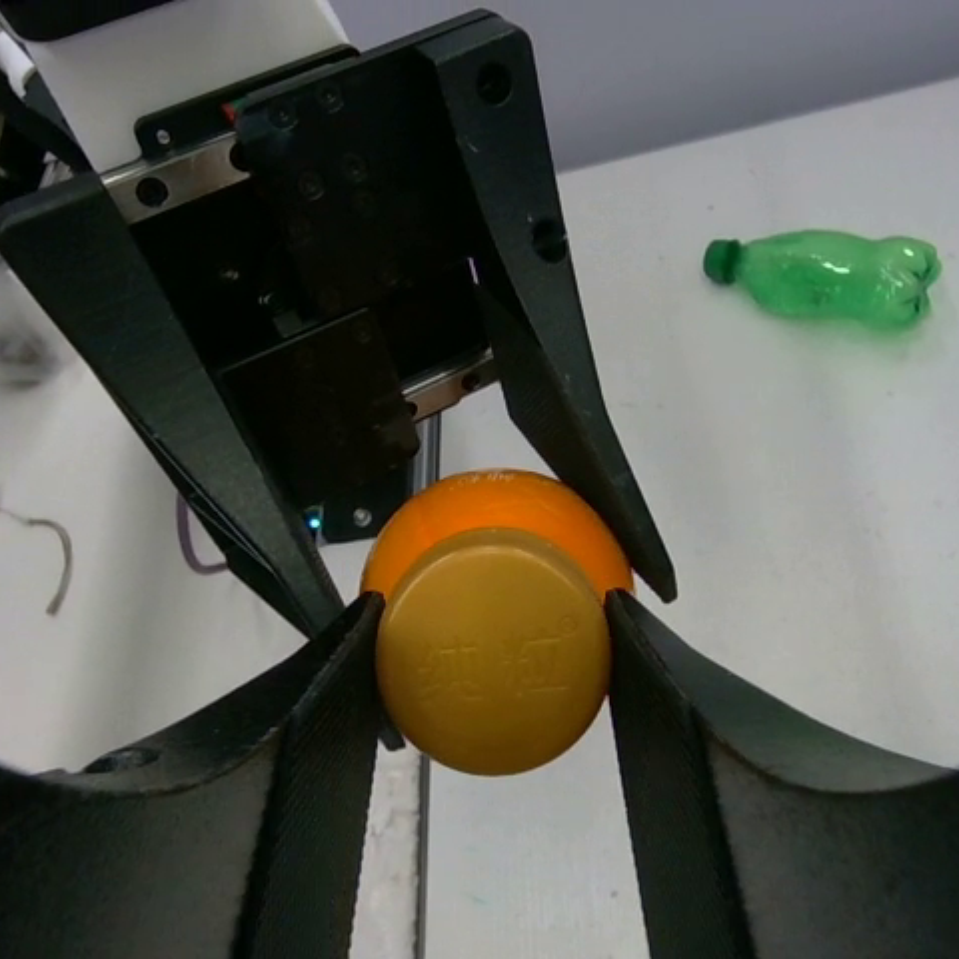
- What would a ruler say the green bottle at (812, 274) is, lengthwise?
- Around 15.7 centimeters long.
- What would you say the width of the green bottle at (812, 274) is?
- roughly 5.9 centimeters
- Which one is more in the foreground, the cap at (492, 654) or the green bottle at (812, 274)?
- Closer: the cap
